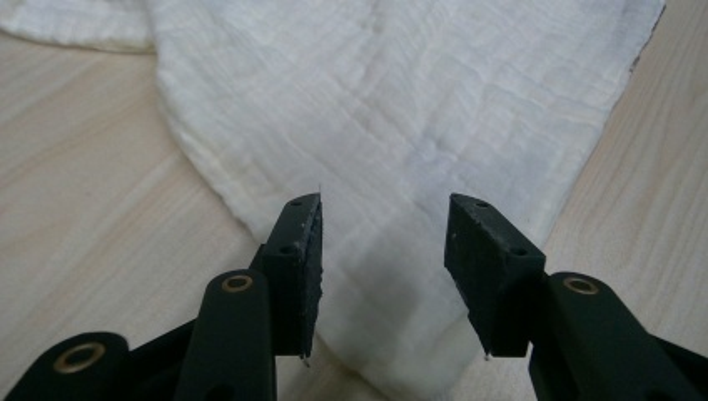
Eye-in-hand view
[request] So how far is the cloth at pixel (401, 117) from pixel (242, 30)?
[reply] About 3.4 in
[request] How far off is the cloth at pixel (401, 117) from whoever took this picture?
[reply] About 6.1 in
[request] How far off is pixel (167, 309) from whoever took this picture?
[reply] About 4.7 in
[request] How distant is pixel (475, 47) from pixel (167, 309)?
[reply] About 6.8 in
[request] I'd like the distance from the camera to pixel (555, 201).
[reply] About 5.7 in
[request] Compute the depth of pixel (107, 87) in camera coordinates.
[reply] About 6.0 in
[request] What's the spatial distance between pixel (107, 87) and pixel (478, 79)?
[reply] About 6.4 in
